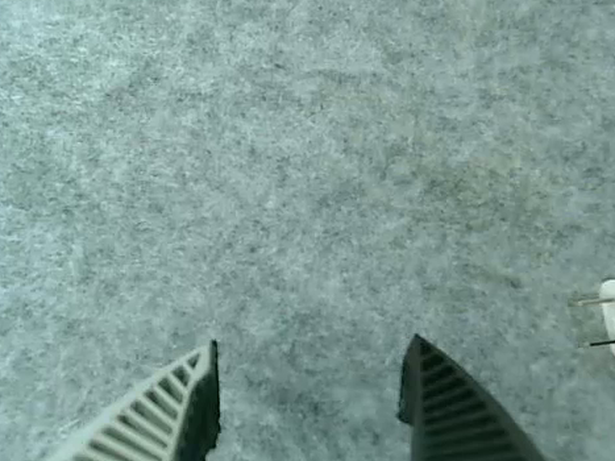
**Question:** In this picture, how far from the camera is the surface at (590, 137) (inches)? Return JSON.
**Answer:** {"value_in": 8.3}

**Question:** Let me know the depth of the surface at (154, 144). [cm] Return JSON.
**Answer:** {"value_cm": 18.4}

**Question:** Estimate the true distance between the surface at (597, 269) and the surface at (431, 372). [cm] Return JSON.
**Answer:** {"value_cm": 10.9}

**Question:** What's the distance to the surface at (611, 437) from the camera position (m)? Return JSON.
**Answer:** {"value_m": 0.184}

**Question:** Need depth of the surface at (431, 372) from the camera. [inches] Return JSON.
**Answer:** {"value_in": 4.5}

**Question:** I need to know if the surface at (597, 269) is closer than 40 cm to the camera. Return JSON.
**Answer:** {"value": true}

